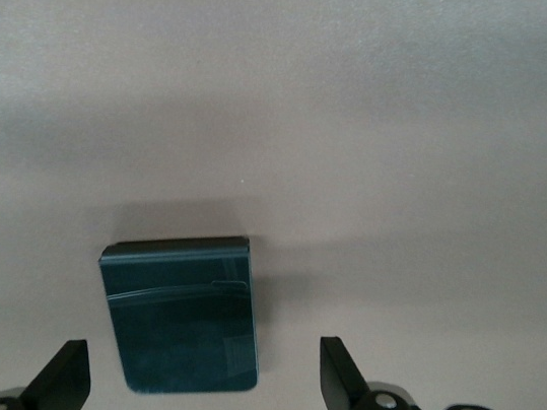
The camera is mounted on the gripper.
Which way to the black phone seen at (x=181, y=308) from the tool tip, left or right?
left
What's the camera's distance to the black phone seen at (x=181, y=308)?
7.3 inches
